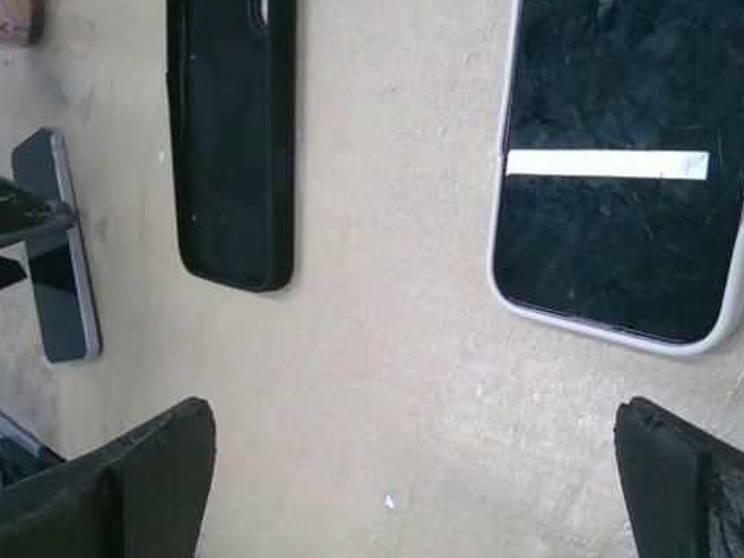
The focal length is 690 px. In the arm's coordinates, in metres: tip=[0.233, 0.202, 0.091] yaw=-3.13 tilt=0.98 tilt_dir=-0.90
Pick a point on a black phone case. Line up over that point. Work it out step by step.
Black phone case: at (230, 43)
Going straight down, the gripper lands at: (594, 357)
Offset right in the image ≈ -0.169 m
Offset up in the image ≈ 0.115 m
Image right, in the arm's axes = (cos(yaw), sin(yaw)) = (cos(-3.13), sin(-3.13)) = (-1.000, -0.012)
Image up, in the arm's axes = (-sin(yaw), cos(yaw)) = (0.012, -1.000)
Move = offset right * image right + offset up * image up = -0.169 * (-1.000, -0.012) + 0.115 * (0.012, -1.000) = (0.170, -0.113) m
Goal = tip + move = (0.233, 0.202) + (0.170, -0.113) = (0.403, 0.089) m
Distance to move = sqrt(0.170^2 + (-0.113)^2) = 0.204 m
Lined up to begin with (within 0.02 m)? 0.204 >= 0.02, so no
